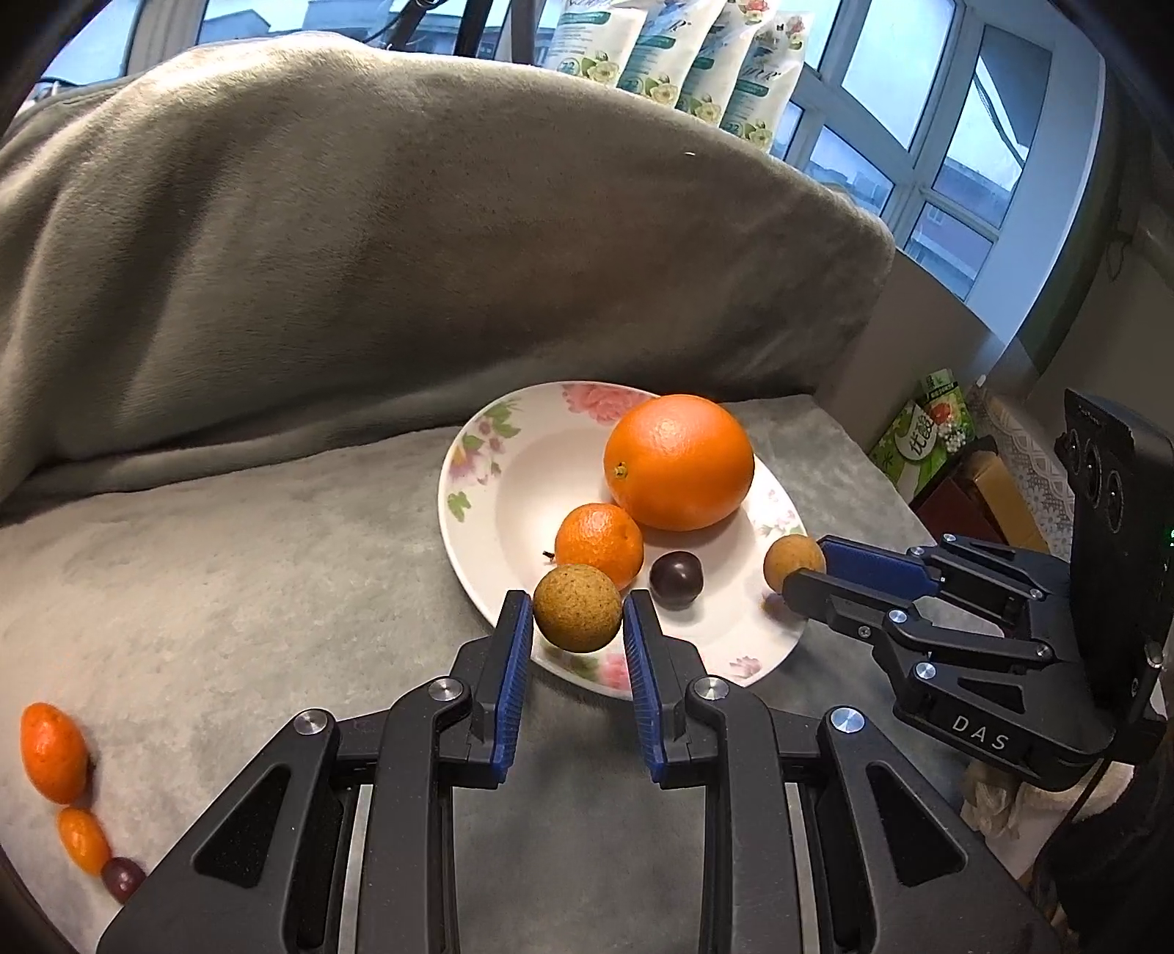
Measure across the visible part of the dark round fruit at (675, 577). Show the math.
Actual size ~ 2.6 cm
Opposite edges: (670, 552), (683, 610)
Size in pixels = sqrt((683 - 670)**2 + (610 - 552)**2) = 59 px
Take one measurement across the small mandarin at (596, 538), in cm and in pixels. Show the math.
Actual size ~ 3.6 cm
Opposite edges: (561, 524), (643, 558)
Size in pixels = sqrt((643 - 561)**2 + (558 - 524)**2) = 89 px
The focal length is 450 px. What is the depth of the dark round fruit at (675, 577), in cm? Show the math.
Distance = focal length * actual size / size in pixels = 450 * 2.6 / 59 = 19.8 cm
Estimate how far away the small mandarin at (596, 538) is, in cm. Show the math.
Distance = focal length * actual size / size in pixels = 450 * 3.6 / 89 = 18.2 cm
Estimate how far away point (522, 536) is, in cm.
19.6
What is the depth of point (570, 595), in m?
0.116
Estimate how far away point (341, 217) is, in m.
0.134
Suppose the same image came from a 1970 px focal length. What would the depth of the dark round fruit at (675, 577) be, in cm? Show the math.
Distance = focal length * actual size / size in pixels = 1970 * 2.6 / 59 = 86.8 cm
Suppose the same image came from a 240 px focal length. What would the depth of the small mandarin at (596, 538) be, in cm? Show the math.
Distance = focal length * actual size / size in pixels = 240 * 3.6 / 89 = 9.7 cm
